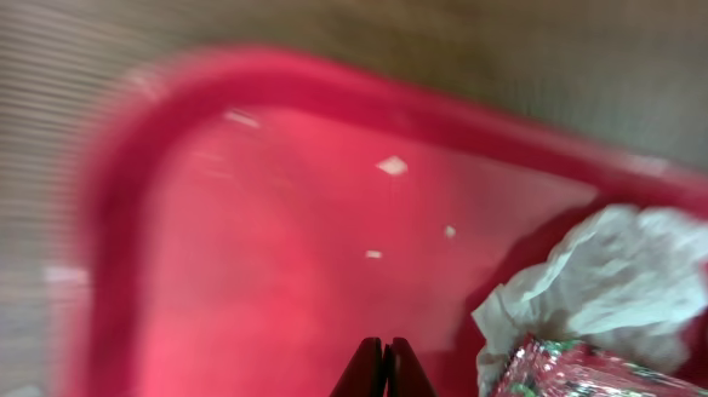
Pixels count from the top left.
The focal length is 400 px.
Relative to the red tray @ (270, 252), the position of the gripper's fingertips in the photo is lower.
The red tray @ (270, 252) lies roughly 0.05 m from the fingertips.
